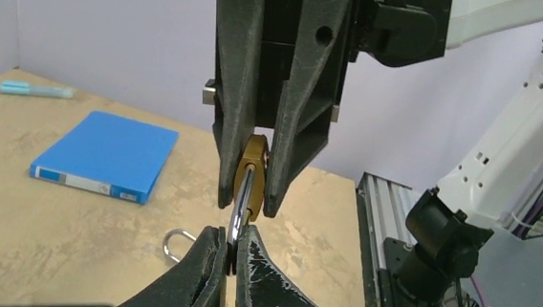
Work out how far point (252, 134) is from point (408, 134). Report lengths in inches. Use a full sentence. The vector from point (252, 134) to point (408, 134) has a length of 25.7 inches.
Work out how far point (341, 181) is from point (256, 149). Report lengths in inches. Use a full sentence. The vector from point (341, 181) to point (256, 149) has a length of 25.0 inches.
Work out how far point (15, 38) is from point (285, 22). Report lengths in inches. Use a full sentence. The vector from point (15, 38) to point (285, 22) has a length of 31.1 inches.
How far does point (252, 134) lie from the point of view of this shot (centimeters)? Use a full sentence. Measured from the camera, point (252, 134) is 18.8 centimeters away.
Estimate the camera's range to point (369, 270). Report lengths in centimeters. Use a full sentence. From the viewpoint of this photo, point (369, 270) is 58.9 centimeters away.
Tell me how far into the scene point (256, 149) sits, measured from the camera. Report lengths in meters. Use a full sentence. The camera is separated from point (256, 149) by 0.176 meters.
